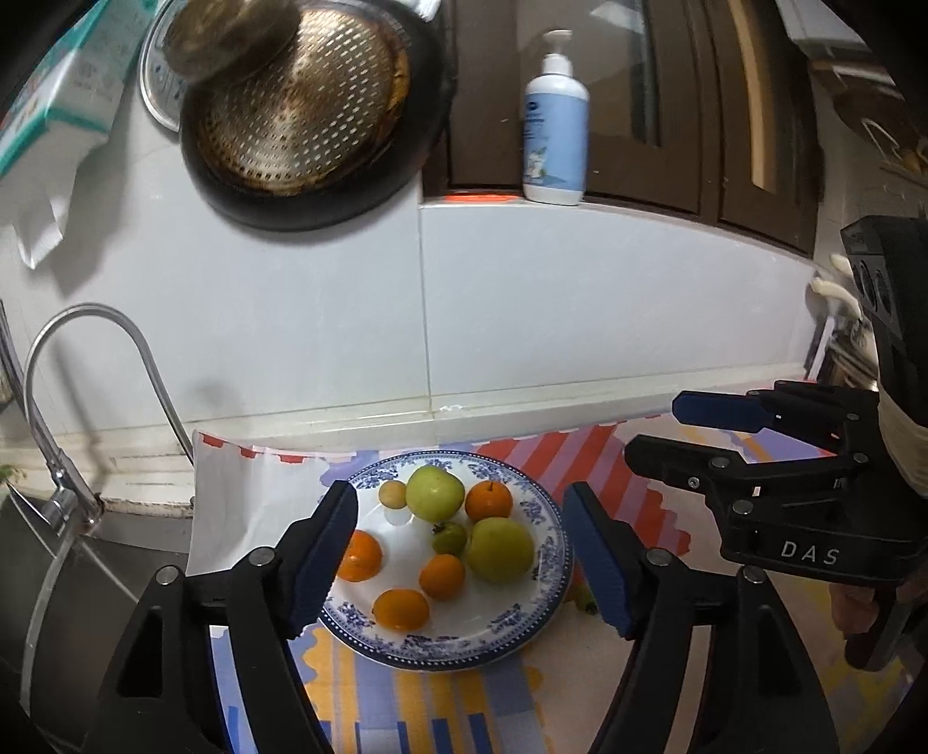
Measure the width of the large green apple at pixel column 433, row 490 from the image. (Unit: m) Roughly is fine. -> 0.05 meters or so.
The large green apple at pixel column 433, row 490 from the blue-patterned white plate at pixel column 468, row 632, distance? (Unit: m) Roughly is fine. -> Approximately 0.12 meters.
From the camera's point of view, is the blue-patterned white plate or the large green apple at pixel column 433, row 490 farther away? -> The large green apple is further.
